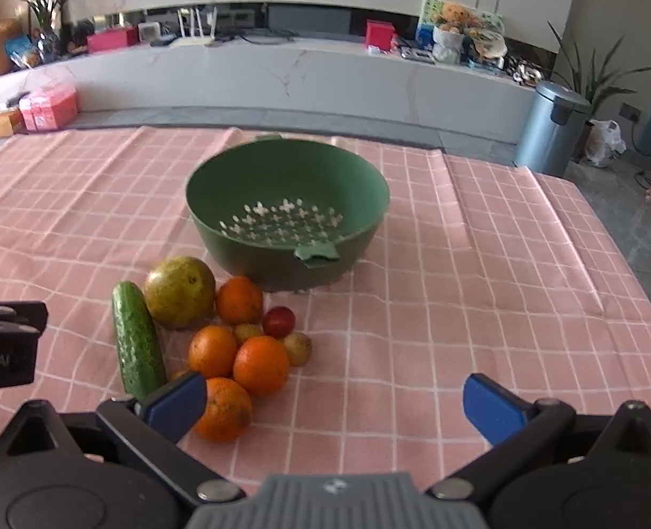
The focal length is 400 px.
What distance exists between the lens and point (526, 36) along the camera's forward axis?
5.096 feet

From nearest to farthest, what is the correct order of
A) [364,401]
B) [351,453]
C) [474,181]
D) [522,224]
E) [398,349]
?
[351,453], [364,401], [398,349], [522,224], [474,181]

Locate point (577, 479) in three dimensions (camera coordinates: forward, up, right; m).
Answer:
(0.050, -0.036, 0.043)

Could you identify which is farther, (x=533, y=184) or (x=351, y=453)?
(x=533, y=184)

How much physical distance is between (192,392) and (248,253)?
204 mm

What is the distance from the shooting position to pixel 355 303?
1.213 ft

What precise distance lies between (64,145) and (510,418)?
30.46 inches

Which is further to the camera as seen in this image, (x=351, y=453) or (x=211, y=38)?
(x=211, y=38)

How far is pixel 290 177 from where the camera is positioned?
17.99 inches

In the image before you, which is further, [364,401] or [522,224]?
[522,224]

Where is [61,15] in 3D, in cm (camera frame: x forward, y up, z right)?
(153.1, 141.5, -148.7)

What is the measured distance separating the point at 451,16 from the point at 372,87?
0.532 metres

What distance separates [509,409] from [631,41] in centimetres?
243.9

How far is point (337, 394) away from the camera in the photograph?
11.81 inches

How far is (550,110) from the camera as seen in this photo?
1283 millimetres

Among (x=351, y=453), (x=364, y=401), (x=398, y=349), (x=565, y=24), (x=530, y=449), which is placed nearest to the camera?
(x=530, y=449)

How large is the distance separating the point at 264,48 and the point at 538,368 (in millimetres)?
1646

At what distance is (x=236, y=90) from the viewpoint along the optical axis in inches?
65.40

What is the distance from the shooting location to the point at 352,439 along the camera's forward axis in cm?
27.2

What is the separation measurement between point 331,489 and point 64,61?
7.463 ft

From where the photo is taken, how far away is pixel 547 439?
0.222 feet

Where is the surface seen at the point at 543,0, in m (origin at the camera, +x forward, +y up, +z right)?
(1.404, 1.304, 1.041)

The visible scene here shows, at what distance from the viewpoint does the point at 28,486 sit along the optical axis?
4.5 centimetres
